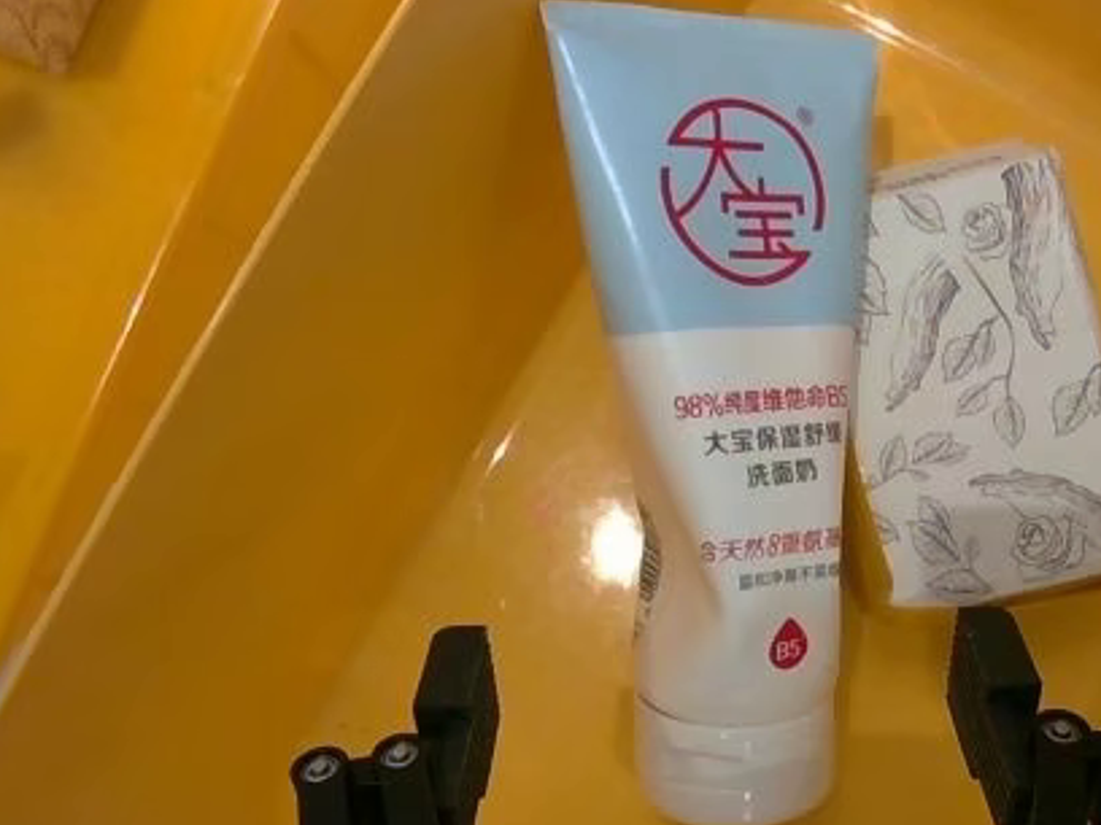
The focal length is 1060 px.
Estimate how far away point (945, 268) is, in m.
0.218
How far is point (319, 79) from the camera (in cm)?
25.1
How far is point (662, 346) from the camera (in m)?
0.195
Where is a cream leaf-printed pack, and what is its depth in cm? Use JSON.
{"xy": [1002, 373], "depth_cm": 21.7}
